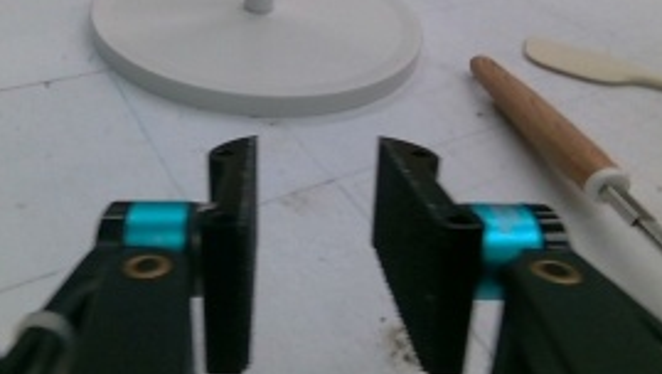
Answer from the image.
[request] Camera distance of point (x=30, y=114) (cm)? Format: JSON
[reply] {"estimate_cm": 24.0}
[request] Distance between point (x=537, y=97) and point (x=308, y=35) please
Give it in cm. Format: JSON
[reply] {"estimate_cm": 13.0}
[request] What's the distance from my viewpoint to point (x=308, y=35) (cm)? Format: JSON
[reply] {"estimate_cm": 31.6}
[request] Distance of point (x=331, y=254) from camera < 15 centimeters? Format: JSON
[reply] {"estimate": false}
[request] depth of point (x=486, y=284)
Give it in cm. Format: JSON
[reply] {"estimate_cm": 8.0}
